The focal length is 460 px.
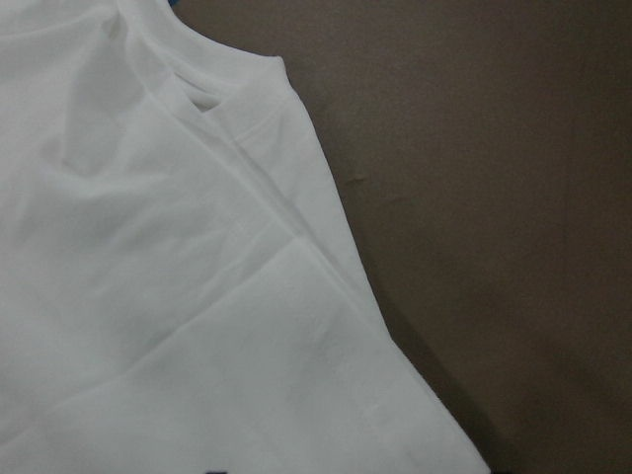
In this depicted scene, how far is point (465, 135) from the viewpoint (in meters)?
0.20

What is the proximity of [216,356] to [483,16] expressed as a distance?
7.55 inches

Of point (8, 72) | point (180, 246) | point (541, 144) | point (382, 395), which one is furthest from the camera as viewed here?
point (8, 72)

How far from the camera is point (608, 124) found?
18.1 cm

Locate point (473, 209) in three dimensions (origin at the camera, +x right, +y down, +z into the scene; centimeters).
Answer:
(6.3, -1.0, 18.5)

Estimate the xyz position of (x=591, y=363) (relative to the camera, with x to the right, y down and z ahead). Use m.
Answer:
(0.096, 0.045, 0.159)

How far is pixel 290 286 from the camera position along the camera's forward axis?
0.19m

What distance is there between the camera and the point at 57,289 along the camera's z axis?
0.702 feet

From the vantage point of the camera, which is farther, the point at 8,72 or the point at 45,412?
the point at 8,72

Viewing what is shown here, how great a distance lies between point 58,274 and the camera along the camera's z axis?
8.52 inches

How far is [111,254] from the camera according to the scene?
0.21m

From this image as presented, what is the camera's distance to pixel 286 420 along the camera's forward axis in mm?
172

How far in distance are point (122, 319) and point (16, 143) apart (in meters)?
0.12

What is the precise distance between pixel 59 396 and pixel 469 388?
0.17 metres

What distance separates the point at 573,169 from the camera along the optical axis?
0.18m

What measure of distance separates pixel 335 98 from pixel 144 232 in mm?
109

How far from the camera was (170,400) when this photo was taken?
0.18 metres

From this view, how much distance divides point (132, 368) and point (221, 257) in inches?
2.35

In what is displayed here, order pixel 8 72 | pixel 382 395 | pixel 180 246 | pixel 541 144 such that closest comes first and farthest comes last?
pixel 382 395 → pixel 541 144 → pixel 180 246 → pixel 8 72

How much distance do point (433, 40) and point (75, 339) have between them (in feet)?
0.69

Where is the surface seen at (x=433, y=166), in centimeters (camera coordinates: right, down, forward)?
(4.9, -2.9, 19.5)

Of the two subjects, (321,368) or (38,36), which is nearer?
(321,368)

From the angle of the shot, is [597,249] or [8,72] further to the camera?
[8,72]
